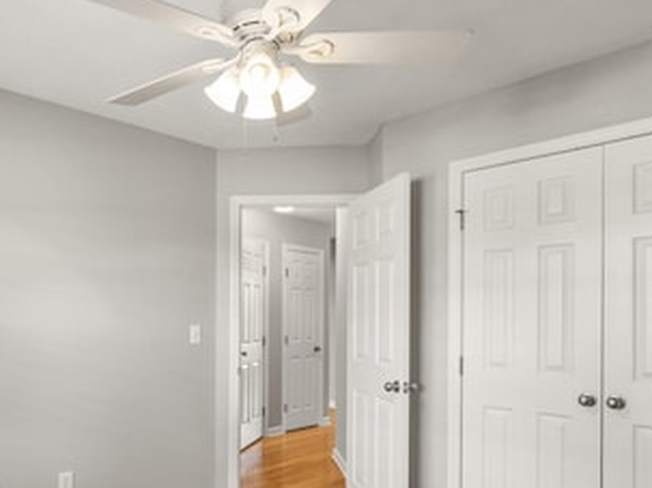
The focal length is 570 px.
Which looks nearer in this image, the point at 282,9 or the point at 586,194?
the point at 282,9

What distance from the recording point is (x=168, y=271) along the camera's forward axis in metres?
3.45

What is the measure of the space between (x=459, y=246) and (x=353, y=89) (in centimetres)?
97

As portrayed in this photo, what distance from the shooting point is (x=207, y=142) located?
371 centimetres

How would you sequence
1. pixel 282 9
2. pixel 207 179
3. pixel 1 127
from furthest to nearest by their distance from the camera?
pixel 207 179
pixel 1 127
pixel 282 9

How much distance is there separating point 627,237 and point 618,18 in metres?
0.87

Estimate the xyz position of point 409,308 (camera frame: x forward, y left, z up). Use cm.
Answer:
(321, -42, -37)

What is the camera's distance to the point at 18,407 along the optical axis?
260 centimetres

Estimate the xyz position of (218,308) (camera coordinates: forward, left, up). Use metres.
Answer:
(3.71, 0.74, -0.44)

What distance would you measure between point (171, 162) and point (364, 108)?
121 centimetres

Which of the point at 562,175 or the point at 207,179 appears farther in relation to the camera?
the point at 207,179

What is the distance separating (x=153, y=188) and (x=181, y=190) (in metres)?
0.21

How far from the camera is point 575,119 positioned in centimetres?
291

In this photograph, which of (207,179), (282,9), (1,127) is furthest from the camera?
(207,179)

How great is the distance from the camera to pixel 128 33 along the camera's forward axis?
228 centimetres

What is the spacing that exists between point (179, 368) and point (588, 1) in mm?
2696

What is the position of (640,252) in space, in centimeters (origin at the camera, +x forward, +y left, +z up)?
(268, -127, -6)

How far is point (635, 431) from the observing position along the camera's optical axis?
8.53 feet

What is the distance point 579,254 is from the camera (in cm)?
283

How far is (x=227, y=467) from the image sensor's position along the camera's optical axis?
11.8ft

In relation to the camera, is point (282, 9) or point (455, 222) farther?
point (455, 222)

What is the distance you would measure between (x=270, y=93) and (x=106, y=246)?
1784 mm

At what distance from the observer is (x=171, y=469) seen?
3316 mm
